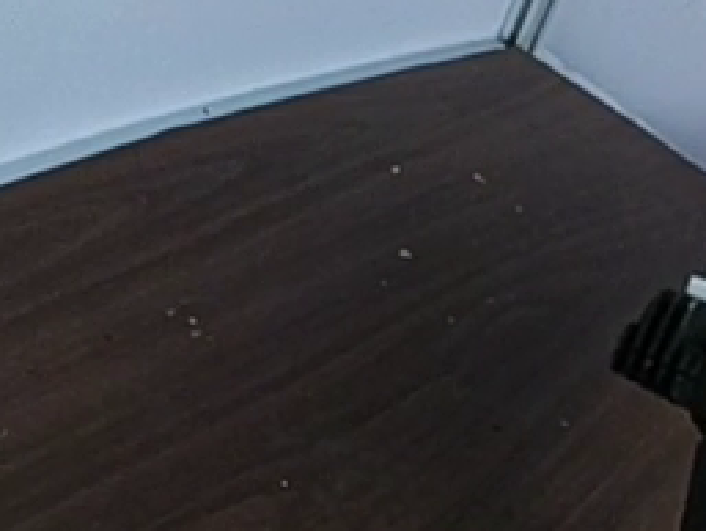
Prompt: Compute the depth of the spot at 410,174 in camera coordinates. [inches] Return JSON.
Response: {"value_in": 23.3}

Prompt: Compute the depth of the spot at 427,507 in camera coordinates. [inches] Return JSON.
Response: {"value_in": 15.1}

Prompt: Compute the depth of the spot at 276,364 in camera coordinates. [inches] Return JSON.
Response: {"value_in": 17.0}

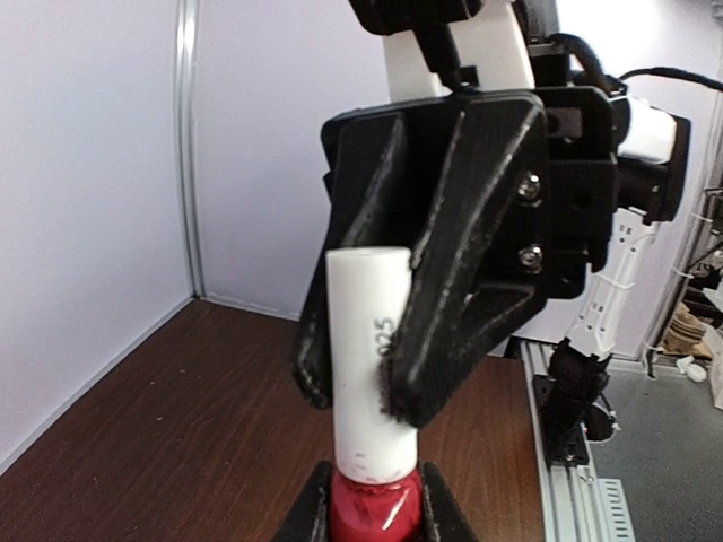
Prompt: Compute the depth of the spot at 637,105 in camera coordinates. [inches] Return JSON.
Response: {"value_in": 9.9}

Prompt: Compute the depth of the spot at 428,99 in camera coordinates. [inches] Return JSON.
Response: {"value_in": 4.3}

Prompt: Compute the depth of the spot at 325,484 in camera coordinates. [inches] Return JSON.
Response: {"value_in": 3.0}

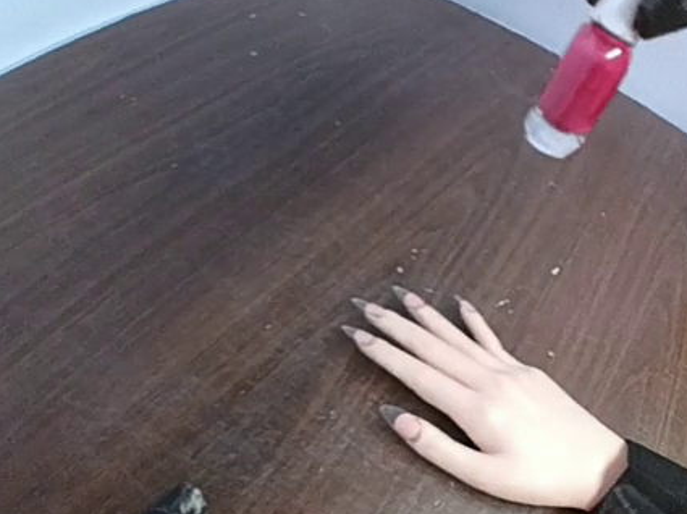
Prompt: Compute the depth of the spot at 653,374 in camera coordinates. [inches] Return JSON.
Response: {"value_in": 13.6}

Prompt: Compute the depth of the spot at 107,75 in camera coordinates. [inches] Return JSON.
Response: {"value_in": 18.6}

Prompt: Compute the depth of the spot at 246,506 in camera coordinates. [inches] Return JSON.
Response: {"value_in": 10.3}

